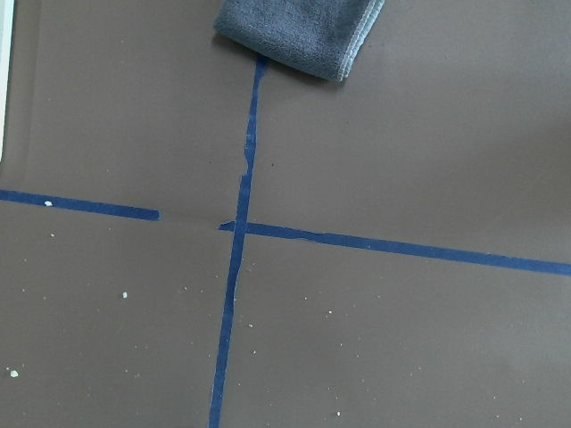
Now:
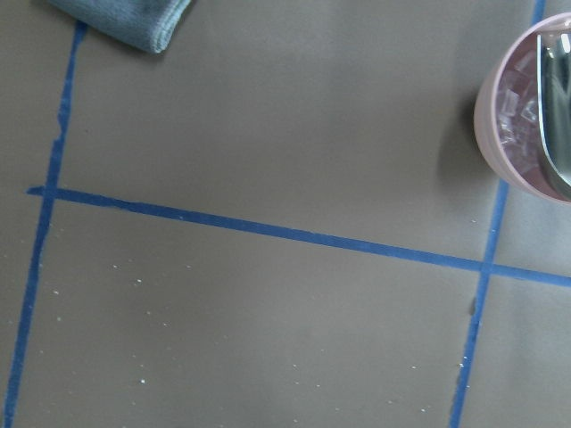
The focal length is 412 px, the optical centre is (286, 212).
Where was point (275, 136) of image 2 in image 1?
[463, 156]
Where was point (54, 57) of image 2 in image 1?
[238, 94]
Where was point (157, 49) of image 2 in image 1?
[342, 77]
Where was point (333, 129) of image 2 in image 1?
[526, 144]
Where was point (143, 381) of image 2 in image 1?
[338, 413]
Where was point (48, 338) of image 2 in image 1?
[245, 371]
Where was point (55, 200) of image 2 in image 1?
[246, 234]
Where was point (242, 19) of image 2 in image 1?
[423, 36]
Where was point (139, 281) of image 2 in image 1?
[330, 312]
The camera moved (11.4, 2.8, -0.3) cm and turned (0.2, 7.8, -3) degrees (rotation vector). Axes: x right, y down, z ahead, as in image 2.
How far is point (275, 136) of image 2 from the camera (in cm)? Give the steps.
Same point in image 1: (463, 156)
Lens distortion: small
With the camera's turn undone = (463, 156) rotated by (-0.2, -7.8, 3) degrees = (402, 168)
Parallax in x = 402 - 275 = 127 px
Pixels from centre = 402 - 286 = 116 px
Depth = (focal length · move right - pixels from centre · move ahead) / parallax = (412 · 11.4 - 116 · (-0.3)) / 127 = (4696.8 - (-34.8)) / 127 = 4731.6 / 127 = 37.3 cm
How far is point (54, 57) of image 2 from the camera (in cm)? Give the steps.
Same point in image 1: (238, 94)
Lens distortion: small
With the camera's turn undone = (238, 94) rotated by (-0.2, -7.8, 3) degrees = (186, 89)
Parallax in x = 186 - 54 = 132 px
Pixels from centre = 186 - 286 = -100 px
Depth = (focal length · move right - pixels from centre · move ahead) / parallax = (412 · 11.4 - (-100) · (-0.3)) / 132 = (4696.8 - 30) / 132 = 4666.8 / 132 = 35.4 cm
